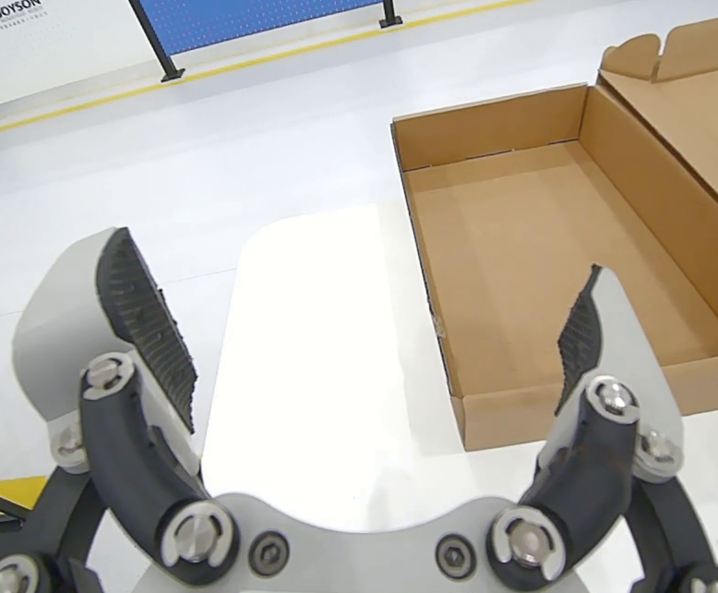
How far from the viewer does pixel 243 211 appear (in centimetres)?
162.0

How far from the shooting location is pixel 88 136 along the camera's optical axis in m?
2.266

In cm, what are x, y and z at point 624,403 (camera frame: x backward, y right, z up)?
(-8.4, 5.0, -2.0)

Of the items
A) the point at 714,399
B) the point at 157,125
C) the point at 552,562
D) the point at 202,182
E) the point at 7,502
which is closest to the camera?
the point at 552,562

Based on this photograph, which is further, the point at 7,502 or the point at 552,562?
the point at 7,502

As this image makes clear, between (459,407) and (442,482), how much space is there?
5.5 centimetres

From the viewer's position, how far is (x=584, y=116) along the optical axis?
0.453 m

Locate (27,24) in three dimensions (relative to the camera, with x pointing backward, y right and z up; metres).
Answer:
(-2.289, -1.924, 1.555)

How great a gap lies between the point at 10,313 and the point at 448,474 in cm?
176.5

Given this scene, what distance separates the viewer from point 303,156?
1771 mm

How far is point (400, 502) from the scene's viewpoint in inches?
11.02

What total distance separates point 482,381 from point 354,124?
5.688ft

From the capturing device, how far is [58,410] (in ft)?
0.288

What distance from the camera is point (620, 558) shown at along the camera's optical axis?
0.798ft

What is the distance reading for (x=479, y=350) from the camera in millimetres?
329

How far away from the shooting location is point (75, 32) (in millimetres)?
2368

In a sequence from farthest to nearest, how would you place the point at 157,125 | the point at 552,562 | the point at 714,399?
the point at 157,125, the point at 714,399, the point at 552,562

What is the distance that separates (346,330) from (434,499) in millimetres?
142

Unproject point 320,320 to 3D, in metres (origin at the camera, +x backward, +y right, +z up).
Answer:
(-0.379, -0.032, -0.020)

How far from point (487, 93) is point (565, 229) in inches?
65.41

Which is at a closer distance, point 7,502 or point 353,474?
point 353,474

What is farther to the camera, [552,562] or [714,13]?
[714,13]

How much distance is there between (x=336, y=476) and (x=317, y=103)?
202.1 centimetres
